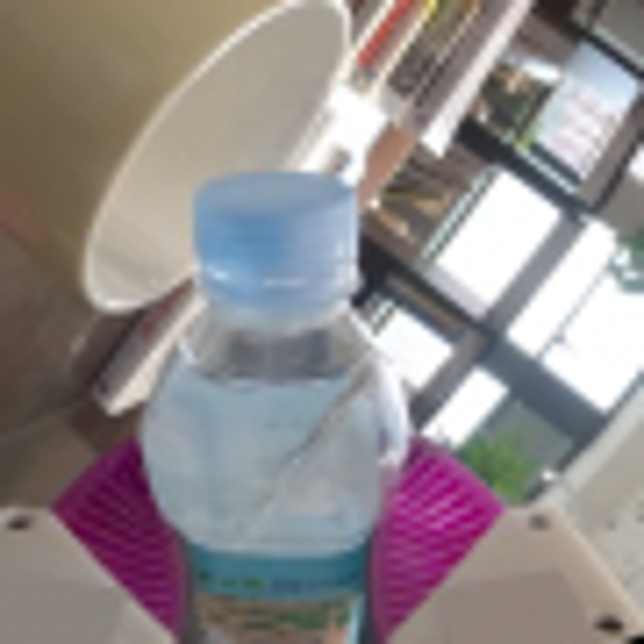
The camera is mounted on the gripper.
| depth of the surface at x=576, y=425 (centimeters) | 611.2 |
| measured depth of the surface at x=60, y=275 (centimeters) | 10.2 |
| the surface at x=17, y=354 z-depth (centimeters) | 31.4 |
| depth at the surface at x=554, y=96 (centimeters) | 508.3 |
| camera range to the surface at x=196, y=32 (centimeters) | 8.3 |
| the surface at x=32, y=440 vs the surface at x=397, y=597 nearer camera | surface at x=397, y=597 |
